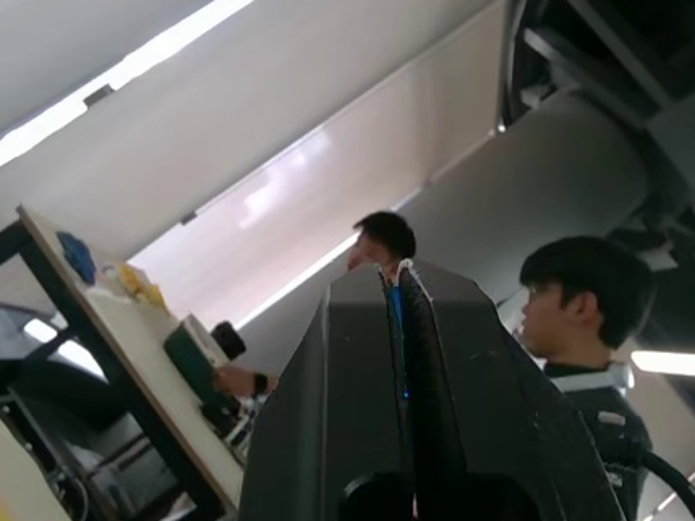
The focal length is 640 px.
**Question:** What's the distance from my viewpoint to the spot at pixel (477, 376)? Tell me briefly.
**Answer:** It's about 69 millimeters away.

**Question:** Estimate the true distance between the spot at pixel (465, 432) and the spot at pixel (383, 372). Tell me briefly.
**Answer:** Around 11 millimeters, point to point.

**Question:** Taking depth into account, what's the distance between the spot at pixel (467, 311) and the spot at pixel (481, 308)? Tell me briefly.
**Answer:** Approximately 2 millimeters.

**Question:** Find the distance between the spot at pixel (465, 432) and the camera. Tell me briefly.
**Answer:** Estimated at 63 millimeters.

**Question:** how far apart the spot at pixel (300, 368) and the spot at pixel (564, 403)
Tell me briefly.
**Answer:** Approximately 29 millimeters.

